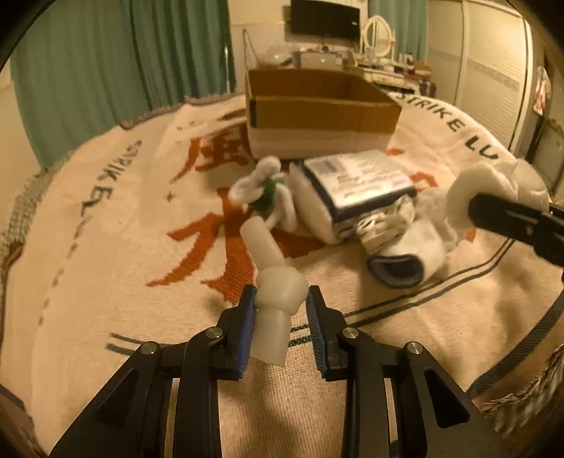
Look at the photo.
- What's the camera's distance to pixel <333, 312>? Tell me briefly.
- Along the camera's viewing axis, pixel <333, 312> is 92 mm out.
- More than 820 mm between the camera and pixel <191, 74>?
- Yep.
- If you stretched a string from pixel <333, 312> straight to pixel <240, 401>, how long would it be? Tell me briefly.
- Measured in 3D, the distance from pixel <333, 312> to pixel <240, 401> is 97 mm.
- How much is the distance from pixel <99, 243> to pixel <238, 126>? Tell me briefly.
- The actual distance between pixel <99, 243> and pixel <238, 126> is close to 316 mm.
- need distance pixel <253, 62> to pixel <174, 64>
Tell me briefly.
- As the crow flies, pixel <253, 62> to pixel <174, 64> is 756 mm.
